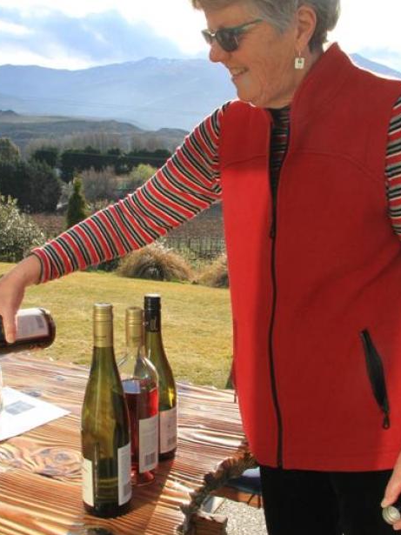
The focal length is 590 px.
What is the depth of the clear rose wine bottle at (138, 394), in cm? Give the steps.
Edge pixels: (129, 306), (153, 479)
Actual size ≈ 37.6 cm
Size in pixels = sqrt((153 - 129)^2 + (479 - 306)^2) = 175 px
Distance = focal length * actual size / size in pixels = 590 * 37.6 / 175 = 126.8 cm
